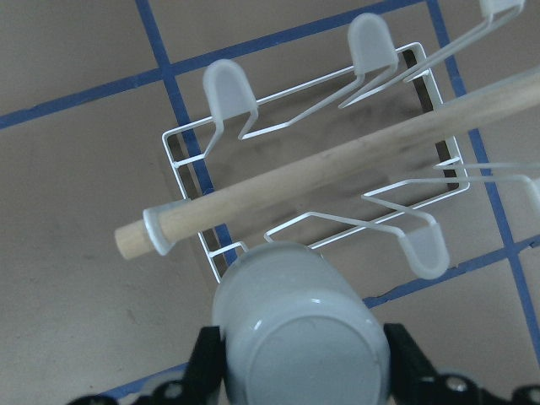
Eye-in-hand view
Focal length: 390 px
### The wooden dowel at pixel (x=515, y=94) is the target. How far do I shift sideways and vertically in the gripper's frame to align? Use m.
Right by 0.09 meters and up by 0.10 meters

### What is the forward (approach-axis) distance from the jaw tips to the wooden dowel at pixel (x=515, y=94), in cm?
1 centimeter

